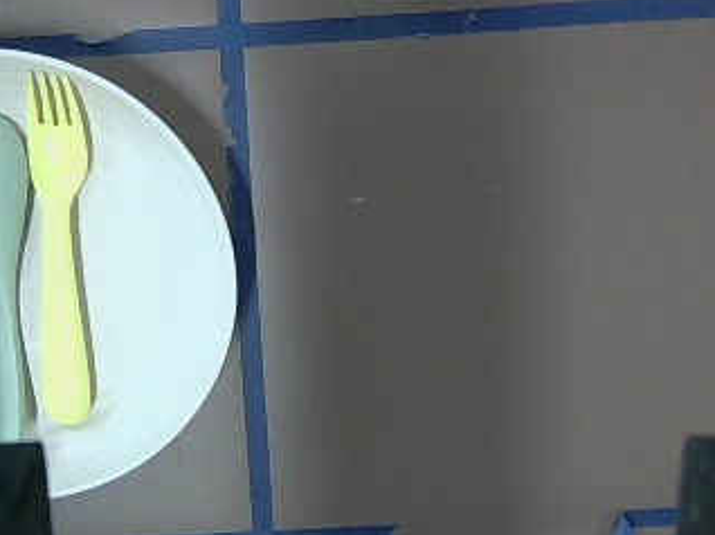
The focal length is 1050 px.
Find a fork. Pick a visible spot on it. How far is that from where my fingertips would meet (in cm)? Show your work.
Where the fingertips would meet: pixel (361, 467), depth ≈ 15.9 cm
Fork: pixel (59, 158), depth ≈ 44.0 cm
Ahead = object depth - fingertip depth = 44.0 - 15.9 = 28.1 cm
Right of the fingertips ≈ -10.6 cm
Down from the fingertips ≈ -6.1 cm
Straight-line distance = √(ahead² + right² + down²) = √(28.1² + (-10.6)² + (-6.1)²) = 30.6 cm
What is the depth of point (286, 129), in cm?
44.6
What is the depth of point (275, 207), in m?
0.456
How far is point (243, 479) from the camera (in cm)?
48.8
